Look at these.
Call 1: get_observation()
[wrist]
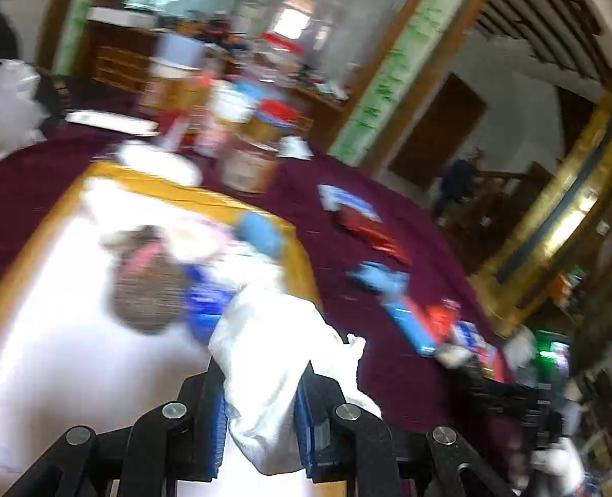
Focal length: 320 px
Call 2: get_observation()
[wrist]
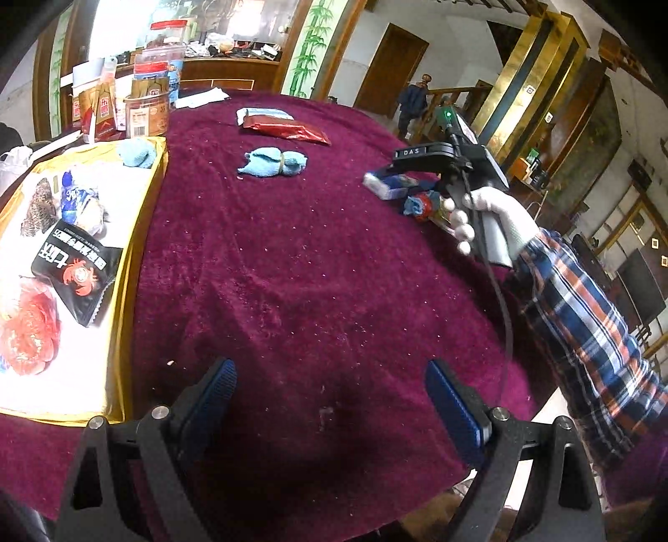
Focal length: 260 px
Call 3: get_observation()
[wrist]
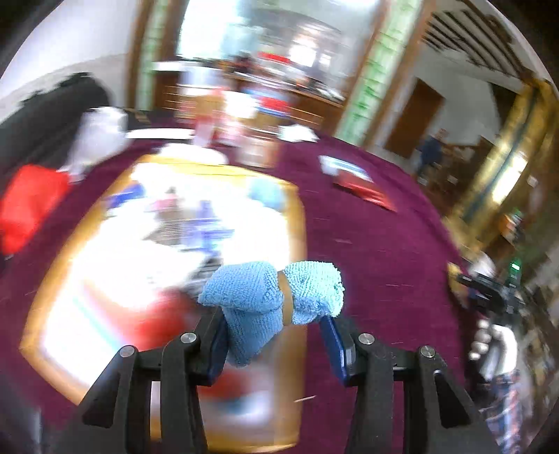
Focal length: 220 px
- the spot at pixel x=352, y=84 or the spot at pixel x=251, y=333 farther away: the spot at pixel x=352, y=84
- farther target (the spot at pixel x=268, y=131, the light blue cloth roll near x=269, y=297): the spot at pixel x=268, y=131
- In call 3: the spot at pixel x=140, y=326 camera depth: 13.3 centimetres
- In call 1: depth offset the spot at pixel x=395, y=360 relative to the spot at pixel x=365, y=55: -90.1 centimetres
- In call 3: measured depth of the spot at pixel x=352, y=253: 31.1 centimetres
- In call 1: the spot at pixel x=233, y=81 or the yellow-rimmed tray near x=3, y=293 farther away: the spot at pixel x=233, y=81
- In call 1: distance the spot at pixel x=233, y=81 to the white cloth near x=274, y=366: 54.8 centimetres
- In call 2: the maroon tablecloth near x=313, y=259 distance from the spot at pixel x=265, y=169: 15.0 centimetres
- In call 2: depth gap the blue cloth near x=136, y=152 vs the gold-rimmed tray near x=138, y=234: 4.2 centimetres
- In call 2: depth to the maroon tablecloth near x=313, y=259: 23.8 centimetres
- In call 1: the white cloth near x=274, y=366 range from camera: 10.0 centimetres
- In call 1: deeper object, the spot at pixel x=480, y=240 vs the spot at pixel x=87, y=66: the spot at pixel x=480, y=240
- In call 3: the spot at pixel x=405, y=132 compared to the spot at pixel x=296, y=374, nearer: the spot at pixel x=296, y=374
